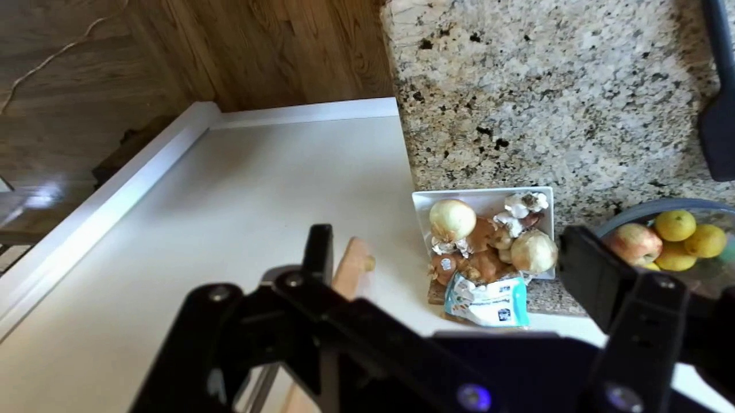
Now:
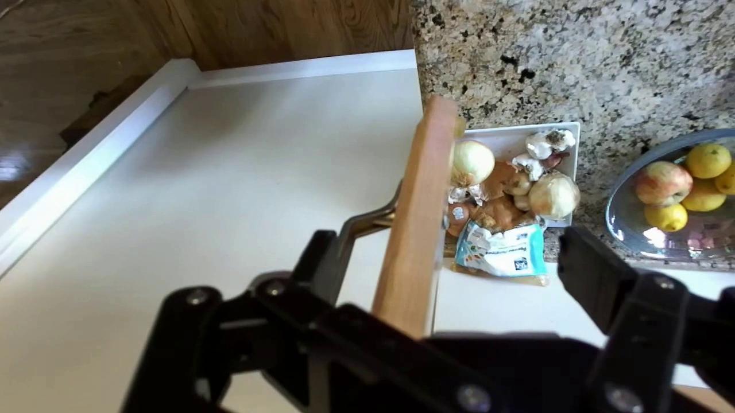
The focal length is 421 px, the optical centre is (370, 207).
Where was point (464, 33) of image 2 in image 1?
[442, 107]
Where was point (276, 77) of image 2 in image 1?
[290, 120]
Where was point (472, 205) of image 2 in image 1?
[459, 256]
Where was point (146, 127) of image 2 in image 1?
[169, 166]
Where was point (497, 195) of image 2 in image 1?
[482, 249]
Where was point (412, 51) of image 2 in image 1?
hidden
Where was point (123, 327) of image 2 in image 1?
[136, 362]
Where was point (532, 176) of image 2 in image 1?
[511, 233]
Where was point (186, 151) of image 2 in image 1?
[204, 191]
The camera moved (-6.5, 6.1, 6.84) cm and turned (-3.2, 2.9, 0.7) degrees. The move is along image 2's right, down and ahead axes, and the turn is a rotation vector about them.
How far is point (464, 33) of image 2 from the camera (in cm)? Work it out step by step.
Same point in image 1: (442, 107)
Lens distortion: small
Without the rotation = (442, 107) rotated by (3.2, -2.9, -0.7) degrees = (420, 82)
Disparity in y = 82 − 33 = 49 px
Pixels from centre = 82 − 207 = -125 px
Depth = (focal length × move down − pixels from centre × move ahead) / disparity = (421 × 6.1 − (-125) × 6.84) / 49 = (2568.1 − (-855)) / 49 = 3423.1 / 49 = 69.9 cm
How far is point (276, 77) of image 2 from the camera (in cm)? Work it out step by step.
Same point in image 1: (290, 120)
Lens distortion: small
Without the rotation = (290, 120) rotated by (3.2, -2.9, -0.7) degrees = (265, 95)
Disparity in y = 95 − 77 = 18 px
Pixels from centre = 95 − 207 = -112 px
Depth = (focal length × move down − pixels from centre × move ahead) / disparity = (421 × 6.1 − (-112) × 6.84) / 18 = (2568.1 − (-766.08)) / 18 = 3334.18 / 18 = 185.2 cm
